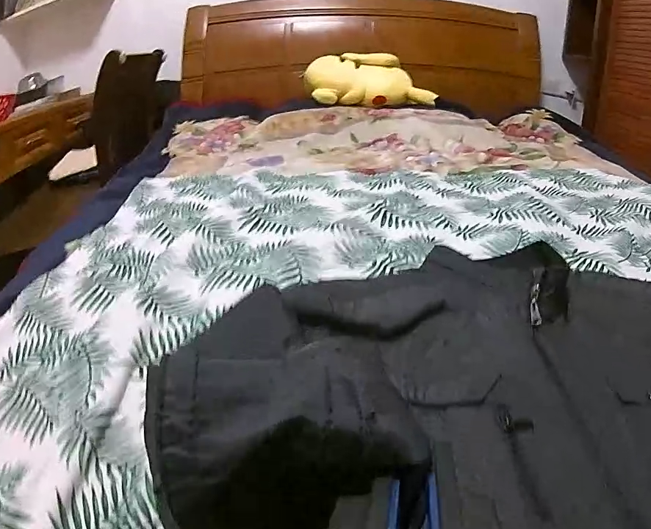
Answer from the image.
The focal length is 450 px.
Work out how far the point at <618, 86> is from the camera's viewpoint.
Options: 2497mm | 1277mm
1277mm
What's the distance to the point at <122, 172> from the camera position?
Options: 162mm | 305mm | 1085mm | 576mm
1085mm
How far is the point at <501, 455> from where the picture was taken?
Options: 539mm | 275mm
275mm
Guess how far the point at <319, 187> is from the lens.
Options: 878mm | 1714mm | 230mm | 450mm
878mm
Is the point at <433, 312> or is the point at <373, 170> the farther one from the camera?
Options: the point at <373, 170> | the point at <433, 312>
the point at <373, 170>
From this vantage point, how far off is the point at <611, 79>?
Options: 685mm | 1313mm
1313mm
